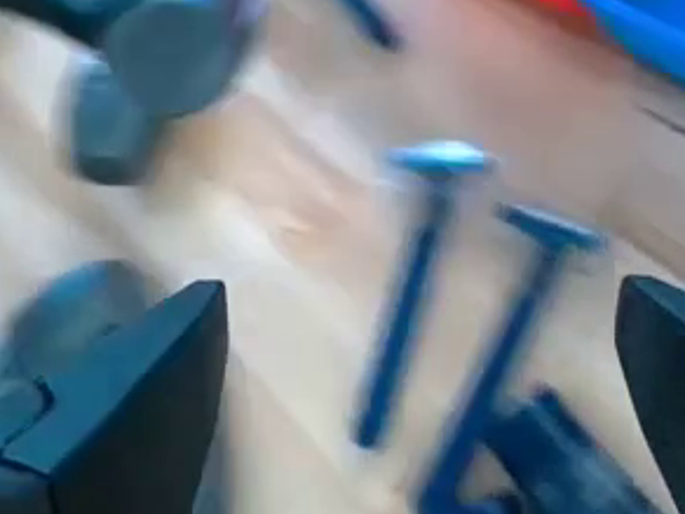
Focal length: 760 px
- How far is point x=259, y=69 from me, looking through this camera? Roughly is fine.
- 14 inches.
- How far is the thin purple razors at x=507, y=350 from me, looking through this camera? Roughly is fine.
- 11 inches.
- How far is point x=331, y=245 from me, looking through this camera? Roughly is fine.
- 12 inches.
